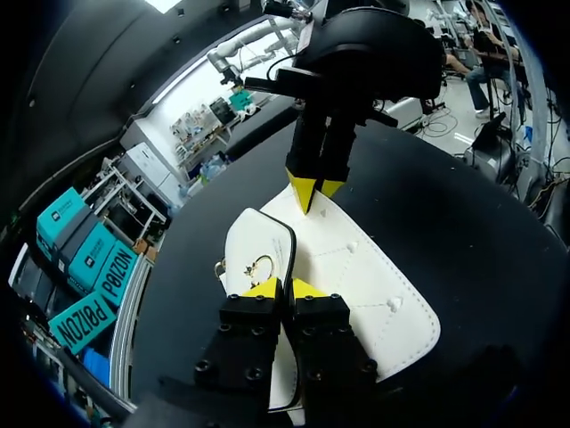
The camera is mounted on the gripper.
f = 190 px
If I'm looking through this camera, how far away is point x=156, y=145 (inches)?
Approx. 151.9 inches.

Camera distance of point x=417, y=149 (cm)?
Approx. 19.7 centimetres.

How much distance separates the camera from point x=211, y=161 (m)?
Approx. 3.887 metres.

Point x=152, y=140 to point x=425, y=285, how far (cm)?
Approx. 547.7 centimetres.

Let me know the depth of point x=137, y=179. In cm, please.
Approx. 306.0 centimetres.

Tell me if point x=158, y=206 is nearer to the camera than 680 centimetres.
Yes.

